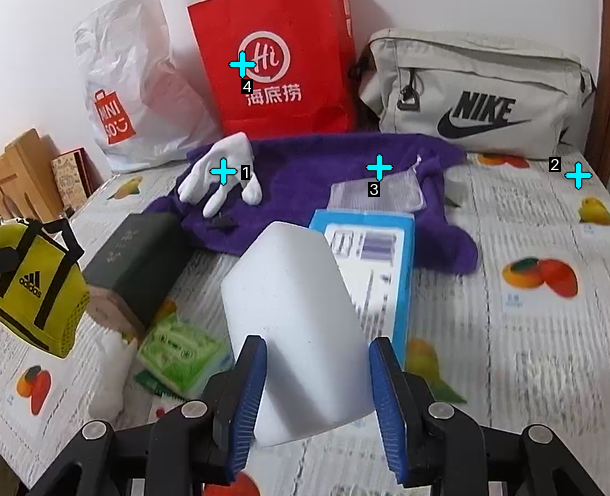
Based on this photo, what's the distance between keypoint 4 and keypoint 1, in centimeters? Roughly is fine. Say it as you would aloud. nineteen centimetres
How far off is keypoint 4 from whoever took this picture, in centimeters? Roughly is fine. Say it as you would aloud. forty-seven centimetres
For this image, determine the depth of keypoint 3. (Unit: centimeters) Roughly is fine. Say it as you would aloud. forty-four centimetres
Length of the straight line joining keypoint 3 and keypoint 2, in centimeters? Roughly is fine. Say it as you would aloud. thirty-two centimetres
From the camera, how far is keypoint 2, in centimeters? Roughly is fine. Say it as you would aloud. thirty-nine centimetres
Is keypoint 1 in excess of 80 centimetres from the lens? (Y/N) N
